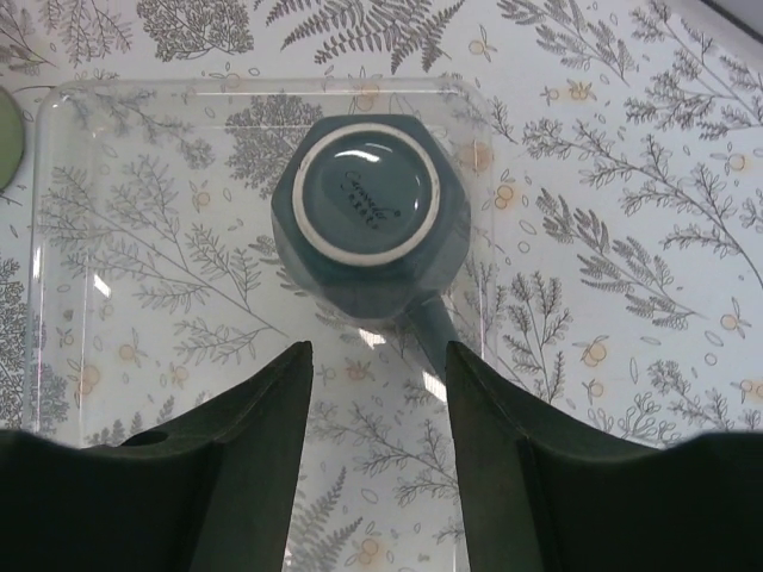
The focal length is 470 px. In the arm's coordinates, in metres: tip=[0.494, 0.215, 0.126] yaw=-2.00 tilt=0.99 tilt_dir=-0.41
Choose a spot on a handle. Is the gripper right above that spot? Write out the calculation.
Handle: pixel (430, 318)
Spot straight below the gripper: (386, 348)
Gap right in the picture ≈ 0.019 m
Gap up in the picture ≈ 0.012 m
Picture right, in the arm's axes = (cos(yaw), sin(yaw)) = (cos(-2.00), sin(-2.00)) = (-0.416, -0.909)
Picture up, in the arm's axes = (-sin(yaw), cos(yaw)) = (0.909, -0.416)
Move = gap right × picture right + gap up × picture up = 0.019 × (-0.416, -0.909) + 0.012 × (0.909, -0.416) = (0.003, -0.022) m
New position = tip + move = (0.494, 0.215) + (0.003, -0.022) = (0.497, 0.193) m
Length of the move = √(0.003² + (-0.022)²) = 0.022 m
Lined up (within 0.02 m)? 0.022 ≥ 0.02, so no
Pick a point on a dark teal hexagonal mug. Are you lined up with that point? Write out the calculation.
Dark teal hexagonal mug: pixel (372, 215)
Spot straight below the gripper: (386, 348)
Gap right in the picture ≈ -0.001 m
Gap up in the picture ≈ 0.043 m
Picture right, in the arm's axes = (cos(yaw), sin(yaw)) = (cos(-2.00), sin(-2.00)) = (-0.416, -0.909)
Picture up, in the arm's axes = (-sin(yaw), cos(yaw)) = (0.909, -0.416)
Move = gap right × picture right + gap up × picture up = -0.001 × (-0.416, -0.909) + 0.043 × (0.909, -0.416) = (0.040, -0.017) m
New position = tip + move = (0.494, 0.215) + (0.040, -0.017) = (0.534, 0.198) m
Length of the move = √(0.040² + (-0.017)²) = 0.043 m
Lined up (within 0.02 m)? 0.043 ≥ 0.02, so no
